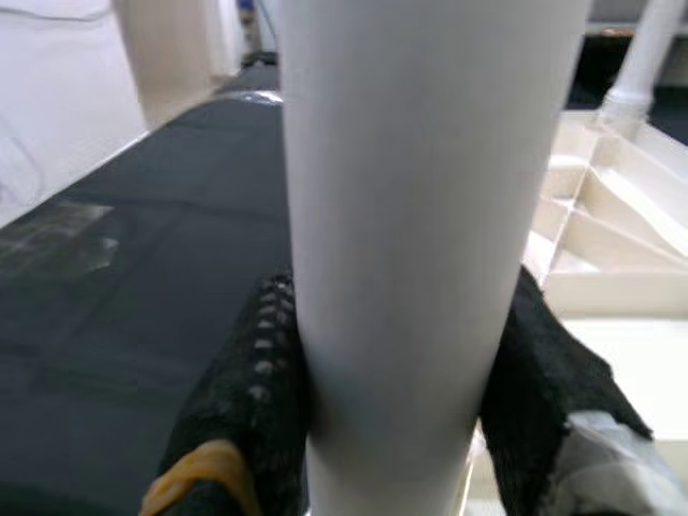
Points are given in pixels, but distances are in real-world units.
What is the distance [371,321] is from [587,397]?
3.0 centimetres

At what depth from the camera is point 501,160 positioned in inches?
2.00

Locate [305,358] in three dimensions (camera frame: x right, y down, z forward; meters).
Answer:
(-0.006, 0.017, 0.070)

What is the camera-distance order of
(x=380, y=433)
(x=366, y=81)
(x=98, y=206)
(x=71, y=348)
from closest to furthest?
(x=366, y=81) → (x=380, y=433) → (x=71, y=348) → (x=98, y=206)

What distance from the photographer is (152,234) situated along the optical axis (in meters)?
0.440

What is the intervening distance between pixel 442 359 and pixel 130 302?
35.4 cm

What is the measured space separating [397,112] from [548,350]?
0.135 feet

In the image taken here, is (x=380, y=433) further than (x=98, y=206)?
No

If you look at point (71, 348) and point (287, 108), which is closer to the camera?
point (287, 108)

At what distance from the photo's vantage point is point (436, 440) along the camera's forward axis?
0.234 feet

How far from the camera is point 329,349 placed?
0.064 metres

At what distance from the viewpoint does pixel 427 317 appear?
5.7 cm

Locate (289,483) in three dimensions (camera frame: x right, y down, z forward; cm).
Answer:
(-0.8, 3.4, 6.3)

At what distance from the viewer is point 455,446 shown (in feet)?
0.247

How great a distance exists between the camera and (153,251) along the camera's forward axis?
0.419 m

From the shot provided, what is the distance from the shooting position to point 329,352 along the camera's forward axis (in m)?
0.064

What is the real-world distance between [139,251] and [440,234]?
1.383 ft
